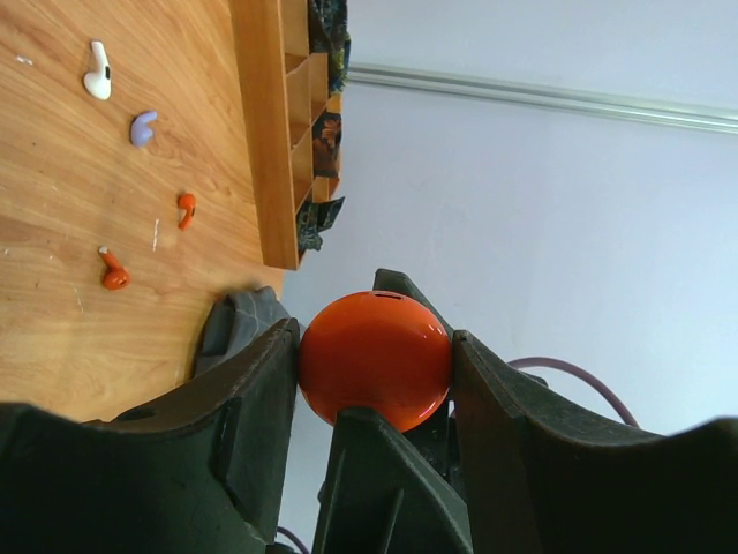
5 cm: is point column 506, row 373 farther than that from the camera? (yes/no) yes
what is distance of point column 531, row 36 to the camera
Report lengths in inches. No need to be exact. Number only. 28
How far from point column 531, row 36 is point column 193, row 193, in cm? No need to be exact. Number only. 59
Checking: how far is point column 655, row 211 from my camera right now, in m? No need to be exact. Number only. 0.80
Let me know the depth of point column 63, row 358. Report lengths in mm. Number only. 286
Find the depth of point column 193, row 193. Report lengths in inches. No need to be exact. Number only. 16
